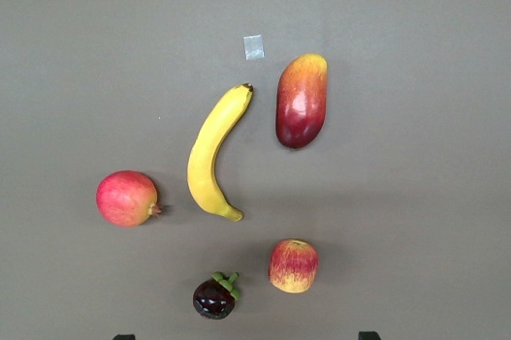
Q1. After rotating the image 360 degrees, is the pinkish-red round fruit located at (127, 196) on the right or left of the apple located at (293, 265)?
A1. Left

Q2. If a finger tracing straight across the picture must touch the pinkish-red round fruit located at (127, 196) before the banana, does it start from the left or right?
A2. Left

